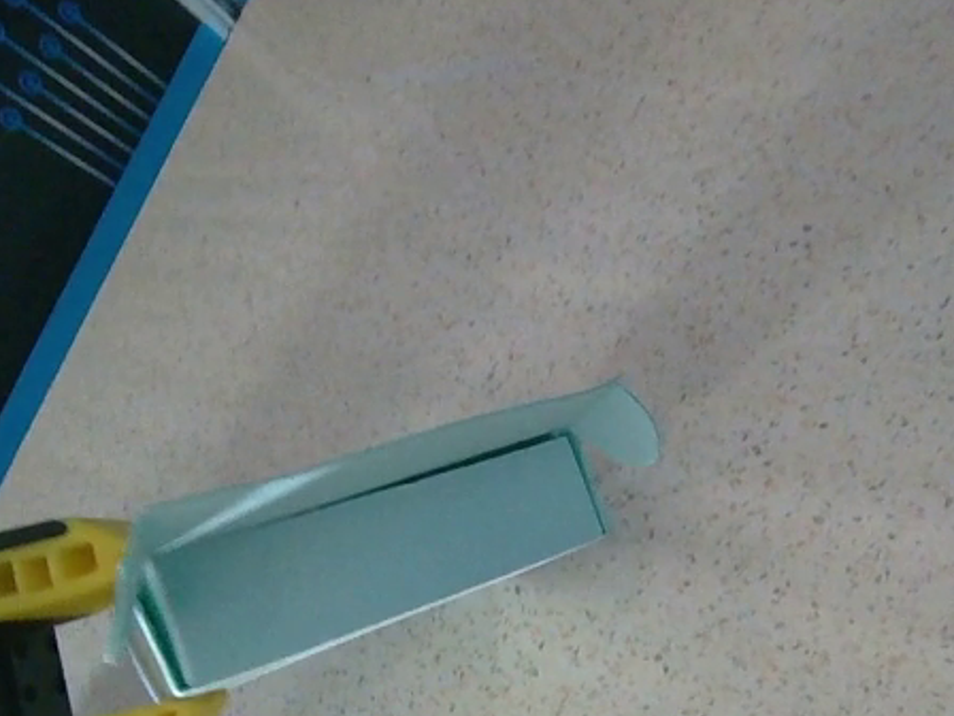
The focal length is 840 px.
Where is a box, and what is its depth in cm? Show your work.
Location: (377, 557)
Opposite edges: (113, 617), (592, 486)
Apparent size = sqrt((592 - 113)^2 + (617 - 486)^2) = 497 px
True size ≈ 15.8 cm
Depth = focal length * true size / apparent size = 840 * 15.8 / 497 = 26.7 cm
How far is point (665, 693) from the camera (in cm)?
32.9
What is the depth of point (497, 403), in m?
0.428
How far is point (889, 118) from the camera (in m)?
0.369
